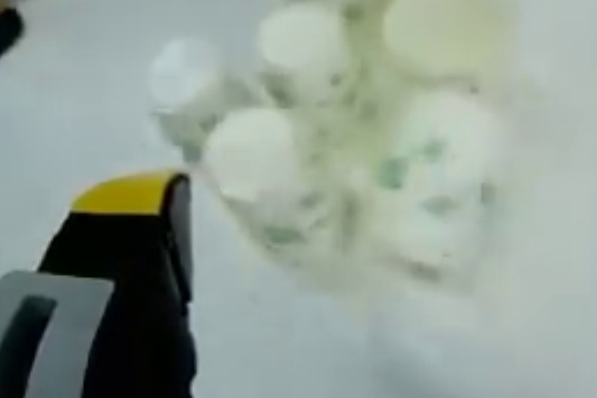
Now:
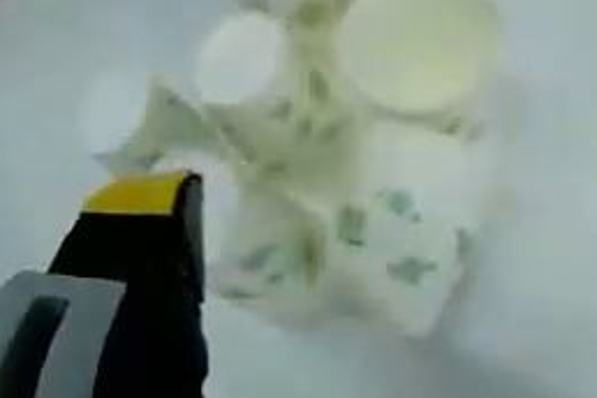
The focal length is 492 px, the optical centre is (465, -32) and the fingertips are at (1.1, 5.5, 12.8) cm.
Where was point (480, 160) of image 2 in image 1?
[496, 146]
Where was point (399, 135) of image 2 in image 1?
[430, 107]
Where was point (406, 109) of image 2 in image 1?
[439, 81]
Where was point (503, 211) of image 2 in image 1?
[513, 188]
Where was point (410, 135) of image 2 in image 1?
[440, 106]
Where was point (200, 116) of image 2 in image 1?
[250, 90]
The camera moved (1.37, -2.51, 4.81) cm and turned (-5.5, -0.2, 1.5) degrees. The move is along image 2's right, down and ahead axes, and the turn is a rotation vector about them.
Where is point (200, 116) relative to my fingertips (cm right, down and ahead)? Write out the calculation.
Match in image 1: (250, 90)
Lens distortion: too large to triangulate
Depth ≈ 19.3 cm
Right of the camera ≈ -12.1 cm
Down from the camera ≈ 6.8 cm
Offset = (right, down, depth) - fingertips = (-12.1, 6.8, 19.3) - (1.1, 5.5, 12.8) = (-13.2, 1.3, 6.5) cm
Is that point where the fingertips would close? no
